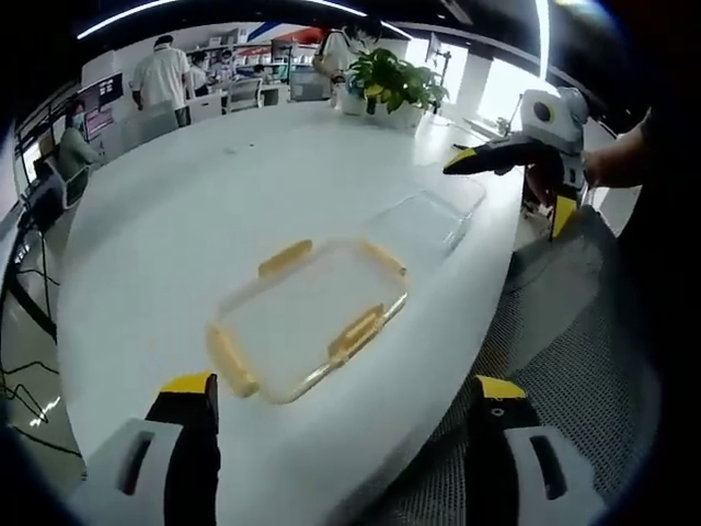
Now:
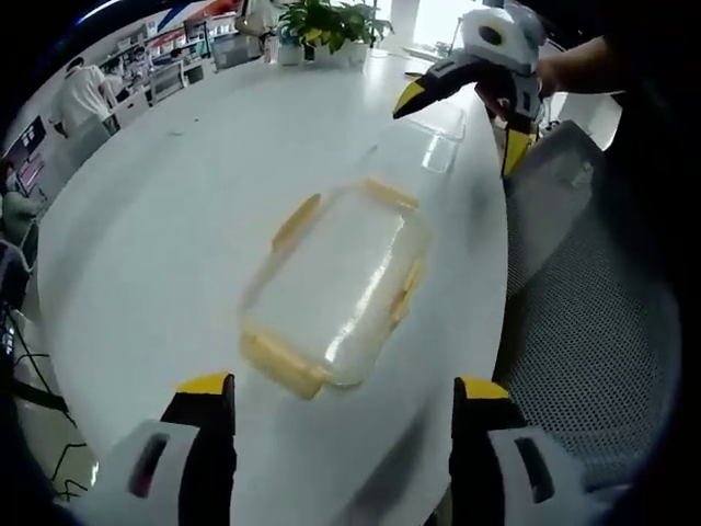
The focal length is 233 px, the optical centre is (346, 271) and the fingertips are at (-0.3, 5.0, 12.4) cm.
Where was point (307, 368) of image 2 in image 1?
[245, 372]
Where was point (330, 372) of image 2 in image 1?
[263, 382]
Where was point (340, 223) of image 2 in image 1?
[325, 270]
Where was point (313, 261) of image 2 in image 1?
[290, 295]
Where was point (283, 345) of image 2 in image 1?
[237, 349]
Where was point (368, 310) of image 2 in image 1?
[317, 347]
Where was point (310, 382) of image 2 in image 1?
[244, 383]
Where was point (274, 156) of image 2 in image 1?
[299, 197]
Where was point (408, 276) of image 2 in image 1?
[355, 326]
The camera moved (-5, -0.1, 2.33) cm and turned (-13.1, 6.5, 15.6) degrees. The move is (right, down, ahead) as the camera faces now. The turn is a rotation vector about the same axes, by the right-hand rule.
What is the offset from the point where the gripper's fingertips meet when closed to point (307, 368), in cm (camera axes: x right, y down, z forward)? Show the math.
Same point in image 1: (245, 372)
Lens distortion: too large to triangulate
Estimated depth ≈ 13.2 cm
Right of the camera ≈ -2.4 cm
Down from the camera ≈ 5.9 cm
Offset = (right, down, depth) - fingertips = (-2.4, 5.9, 13.2) - (-0.3, 5.0, 12.4) = (-2.1, 0.9, 0.8) cm
If I closed now, would that point be between the fingertips? maybe
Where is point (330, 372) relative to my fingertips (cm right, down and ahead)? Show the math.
Same point in image 1: (263, 382)
Lens distortion: too large to triangulate
Estimated depth ≈ 14.9 cm
Right of the camera ≈ -1.1 cm
Down from the camera ≈ 6.9 cm
Offset = (right, down, depth) - fingertips = (-1.1, 6.9, 14.9) - (-0.3, 5.0, 12.4) = (-0.8, 1.9, 2.5) cm
If I closed now, would that point be between the fingertips? no
